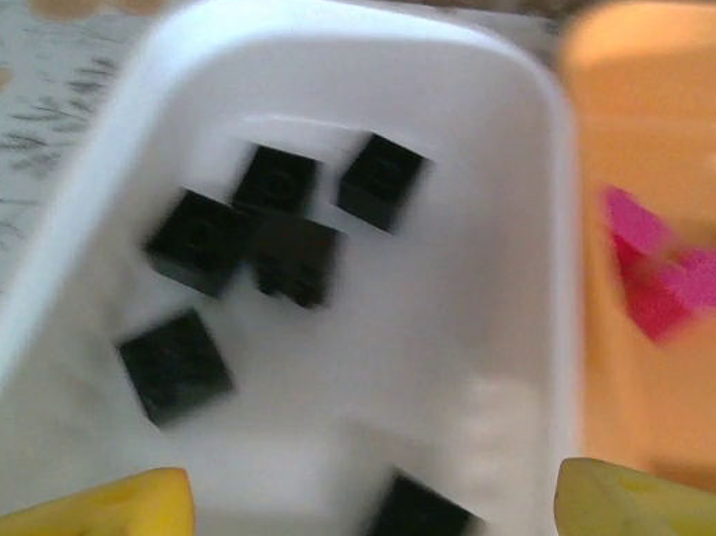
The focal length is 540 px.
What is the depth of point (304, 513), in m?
0.19
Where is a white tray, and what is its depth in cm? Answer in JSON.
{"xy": [434, 369], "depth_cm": 21.7}
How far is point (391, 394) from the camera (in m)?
0.21
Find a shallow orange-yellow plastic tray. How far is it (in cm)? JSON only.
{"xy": [686, 86], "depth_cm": 26.1}
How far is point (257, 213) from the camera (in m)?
0.21
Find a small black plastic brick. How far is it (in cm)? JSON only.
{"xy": [176, 368], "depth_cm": 18.8}
